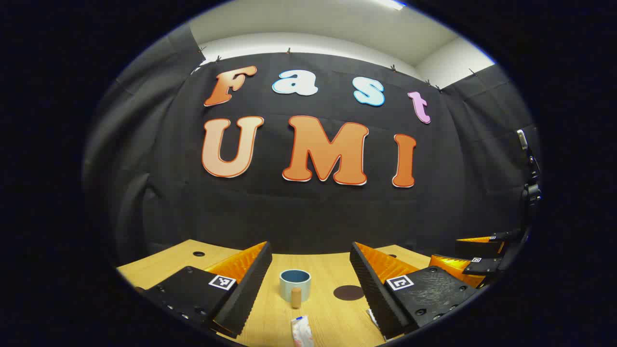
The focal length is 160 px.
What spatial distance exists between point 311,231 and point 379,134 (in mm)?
577

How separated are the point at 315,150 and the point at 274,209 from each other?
31.5cm

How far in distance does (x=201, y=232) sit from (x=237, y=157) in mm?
435

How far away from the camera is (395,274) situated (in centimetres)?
7.3

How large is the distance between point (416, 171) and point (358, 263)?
74.0 cm

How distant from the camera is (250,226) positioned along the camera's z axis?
22.63 inches

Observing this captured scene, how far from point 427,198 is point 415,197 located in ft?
0.224

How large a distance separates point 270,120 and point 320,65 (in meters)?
0.481

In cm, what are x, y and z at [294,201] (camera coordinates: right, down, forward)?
(-5.1, 11.2, 59.5)

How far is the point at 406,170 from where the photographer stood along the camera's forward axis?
63.5 cm

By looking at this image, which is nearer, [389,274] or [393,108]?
[389,274]

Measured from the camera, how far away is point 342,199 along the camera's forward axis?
0.614 meters

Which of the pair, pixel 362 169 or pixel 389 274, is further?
pixel 362 169

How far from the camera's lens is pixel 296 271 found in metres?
0.306

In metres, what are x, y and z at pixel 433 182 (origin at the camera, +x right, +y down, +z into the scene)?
(0.611, 0.035, 0.565)

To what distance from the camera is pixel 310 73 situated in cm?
63.0

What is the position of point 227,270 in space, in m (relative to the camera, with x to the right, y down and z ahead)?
(-0.057, 0.076, 0.079)

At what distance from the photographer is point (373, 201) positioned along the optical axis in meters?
0.626

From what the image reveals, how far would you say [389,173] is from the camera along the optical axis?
0.637m

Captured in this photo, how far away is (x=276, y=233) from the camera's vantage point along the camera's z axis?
1.918 ft
